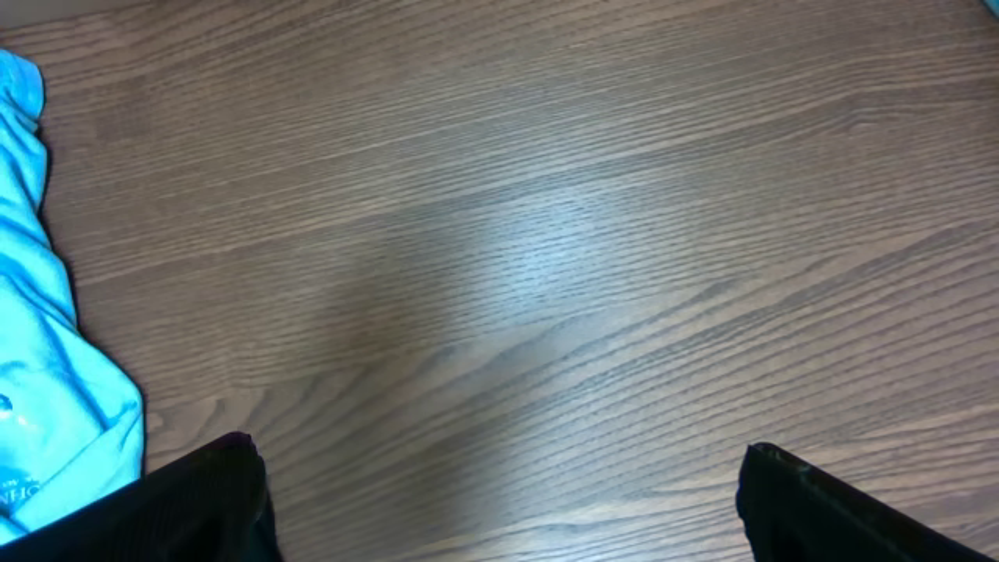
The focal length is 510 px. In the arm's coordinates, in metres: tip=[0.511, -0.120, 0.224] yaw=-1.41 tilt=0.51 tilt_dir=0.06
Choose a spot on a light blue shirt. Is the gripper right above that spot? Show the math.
Light blue shirt: at (71, 400)
Where the gripper would land: (479, 353)
Error right in the picture ≈ -0.236 m
Error up in the picture ≈ -0.027 m
Picture right, in the arm's axes = (cos(yaw), sin(yaw)) = (cos(-1.41), sin(-1.41)) = (0.160, -0.987)
Picture up, in the arm's axes = (-sin(yaw), cos(yaw)) = (0.987, 0.160)
Move = error right × picture right + error up × picture up = -0.236 × (0.160, -0.987) + (-0.027) × (0.987, 0.160) = (-0.064, 0.229) m
New position = tip + move = (0.511, -0.120) + (-0.064, 0.229) = (0.447, 0.109) m
Distance to move = √((-0.064)² + 0.229²) = 0.238 m
Lined up (within 0.02 m)? 0.238 ≥ 0.02, so no
